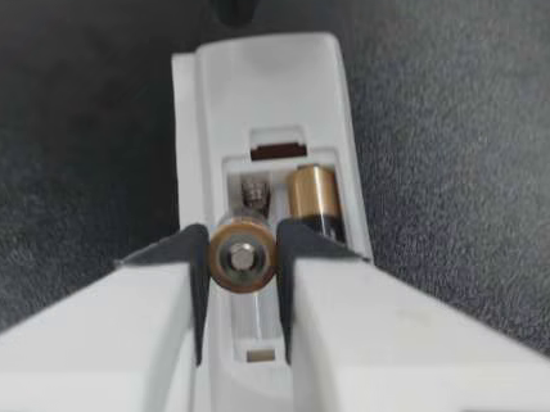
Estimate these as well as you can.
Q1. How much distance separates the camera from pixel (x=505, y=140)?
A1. 26.1 cm

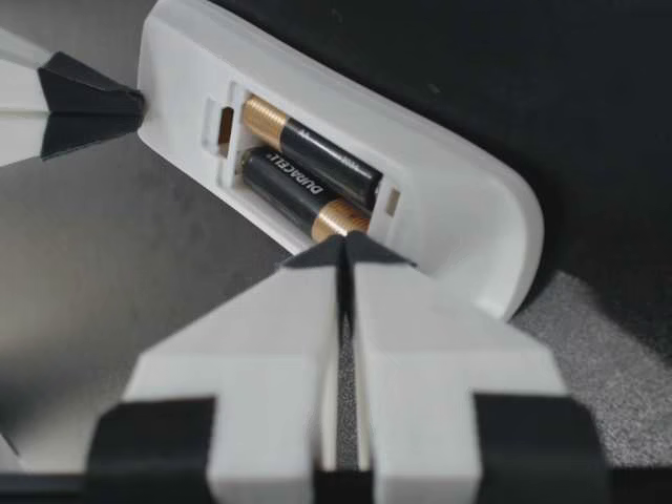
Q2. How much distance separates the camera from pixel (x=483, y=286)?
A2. 14.9 cm

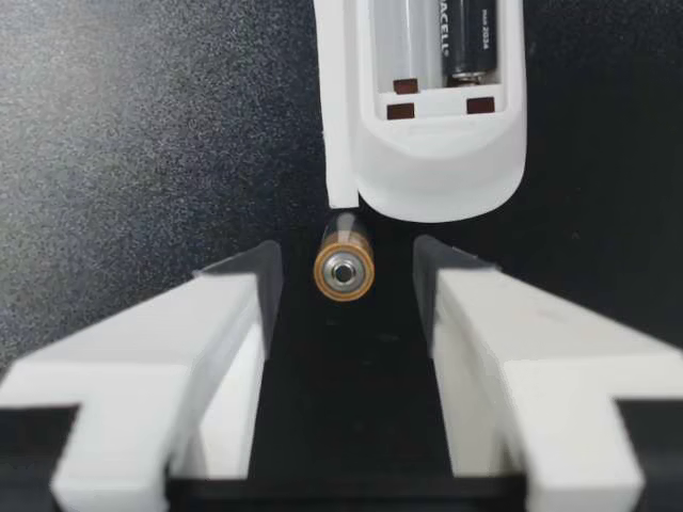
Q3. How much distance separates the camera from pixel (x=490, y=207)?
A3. 18.4 cm

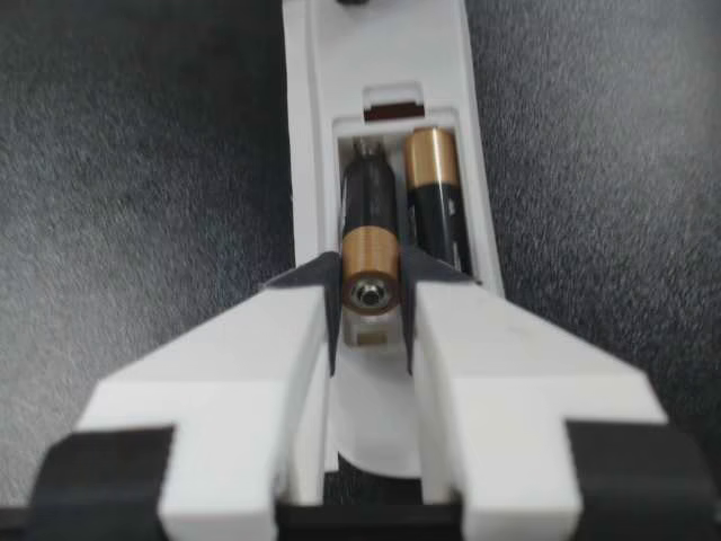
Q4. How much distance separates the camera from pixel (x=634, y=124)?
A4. 20.7 cm

